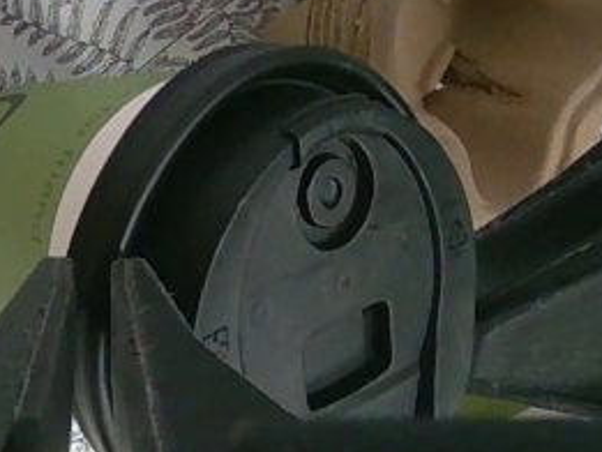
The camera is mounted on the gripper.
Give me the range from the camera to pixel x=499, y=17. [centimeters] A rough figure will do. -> 33 cm.
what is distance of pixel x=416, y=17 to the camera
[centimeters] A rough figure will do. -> 32 cm.
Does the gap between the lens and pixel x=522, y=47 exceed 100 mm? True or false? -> True.
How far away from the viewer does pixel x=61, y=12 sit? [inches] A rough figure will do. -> 10 in.
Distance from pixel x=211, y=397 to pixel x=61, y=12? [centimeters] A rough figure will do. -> 19 cm.
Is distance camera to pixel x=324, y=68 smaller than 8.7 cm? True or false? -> False.
